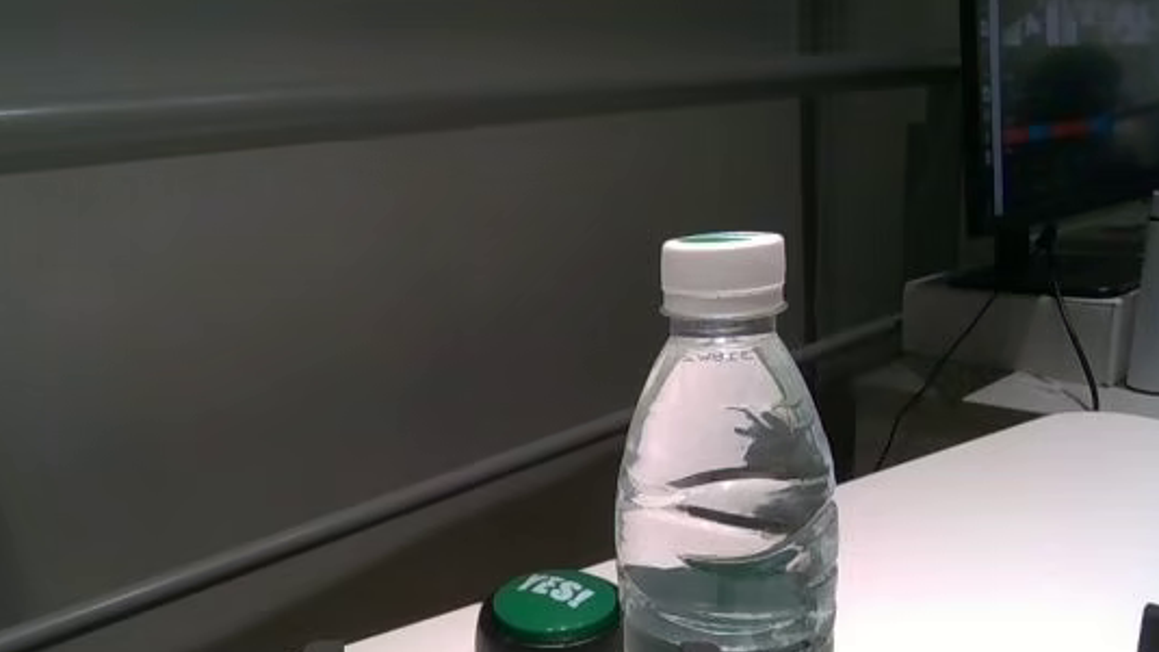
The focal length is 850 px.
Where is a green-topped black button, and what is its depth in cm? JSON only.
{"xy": [549, 644], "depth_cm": 40.8}
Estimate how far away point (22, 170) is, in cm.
54.9
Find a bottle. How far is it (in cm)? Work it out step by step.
Position in the image: (726, 475)
Edges: (616, 540), (835, 540)
Size in pixels = 835 − 616 = 219 px
Actual size ≈ 6.0 cm
Distance = focal length × actual size / size in pixels = 850 × 6.0 / 219 = 23.3 cm
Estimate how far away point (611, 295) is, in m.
1.127
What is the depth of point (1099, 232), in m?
1.238
